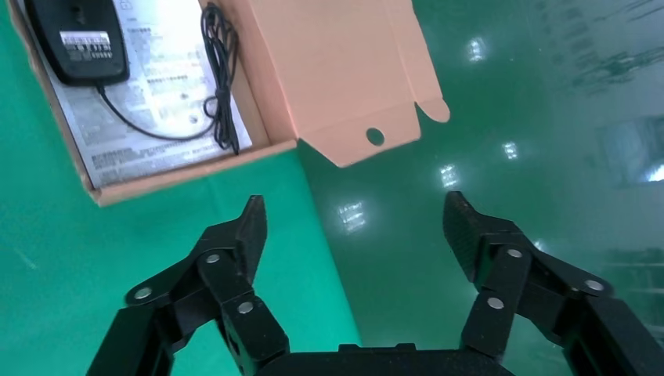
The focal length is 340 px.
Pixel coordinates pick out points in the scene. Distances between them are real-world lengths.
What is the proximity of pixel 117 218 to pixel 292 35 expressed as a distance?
238 millimetres

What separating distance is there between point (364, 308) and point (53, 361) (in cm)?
30.9

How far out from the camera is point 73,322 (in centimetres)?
26.7

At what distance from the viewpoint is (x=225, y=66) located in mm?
350

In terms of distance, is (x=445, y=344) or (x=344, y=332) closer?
(x=344, y=332)

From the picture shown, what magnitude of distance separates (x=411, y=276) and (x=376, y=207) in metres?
0.115

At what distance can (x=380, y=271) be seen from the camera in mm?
459

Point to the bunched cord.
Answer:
[219, 70]

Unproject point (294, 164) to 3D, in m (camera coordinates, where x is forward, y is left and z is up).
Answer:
(0.404, 0.048, 0.033)

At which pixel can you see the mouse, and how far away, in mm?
(78, 39), 276 mm

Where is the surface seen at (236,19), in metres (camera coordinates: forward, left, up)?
(0.348, 0.101, 0.176)

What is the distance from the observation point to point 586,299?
0.091m

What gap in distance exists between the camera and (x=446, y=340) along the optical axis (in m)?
0.514

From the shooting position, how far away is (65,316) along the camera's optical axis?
0.869 feet

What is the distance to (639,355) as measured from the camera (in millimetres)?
75

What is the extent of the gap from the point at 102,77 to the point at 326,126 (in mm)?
205

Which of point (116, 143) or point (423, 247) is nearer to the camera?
point (116, 143)

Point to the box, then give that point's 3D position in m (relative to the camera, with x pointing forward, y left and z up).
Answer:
[180,175], at (0.285, 0.129, 0.013)

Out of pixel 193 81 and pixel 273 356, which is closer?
pixel 273 356

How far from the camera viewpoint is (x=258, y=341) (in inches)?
3.00
